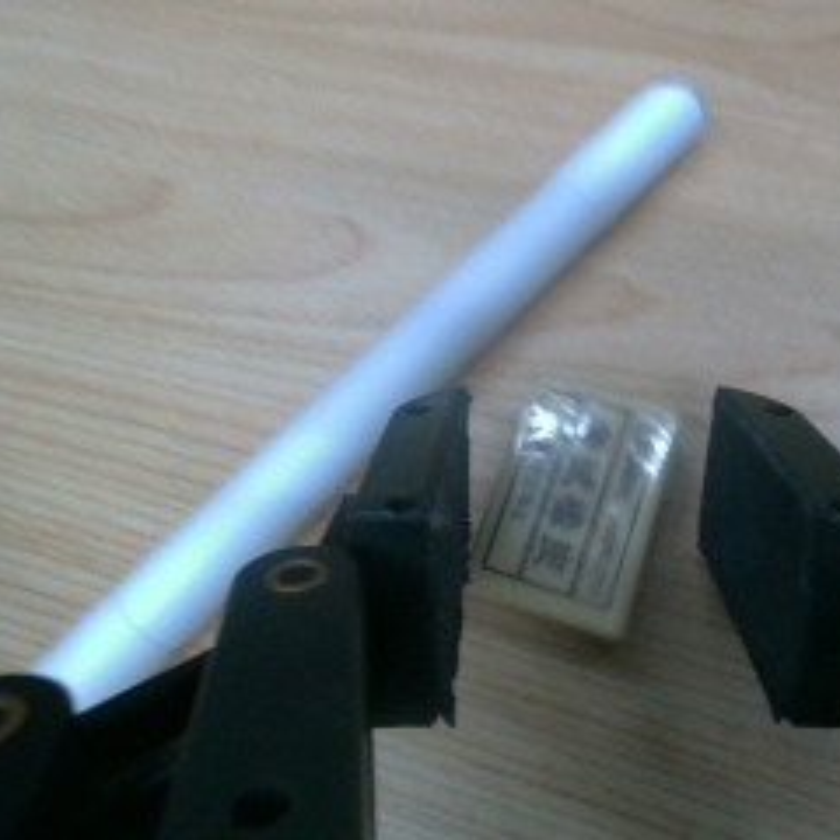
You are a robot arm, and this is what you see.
Operator: What would a ruler say the small white eraser is, lengthwise?
A. 3.1 cm
B. 0.9 cm
C. 5.8 cm
D. 1.7 cm
Robot: A
Operator: How far should the jaws open to grab the small white eraser?
A. 9.9 cm
B. 2.1 cm
C. 4.6 cm
D. 1.0 cm
Robot: B
Operator: Estimate, in the real 3D scene, the distance from the white stick located at (x=155, y=610) to the small white eraser located at (x=572, y=505).
A. 52.5 cm
B. 6.0 cm
C. 12.3 cm
D. 25.5 cm
Robot: B
